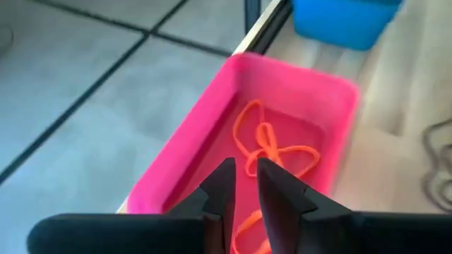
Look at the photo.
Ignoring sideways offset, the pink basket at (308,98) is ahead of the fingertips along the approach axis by 0.13 m.
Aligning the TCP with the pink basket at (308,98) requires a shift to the right.
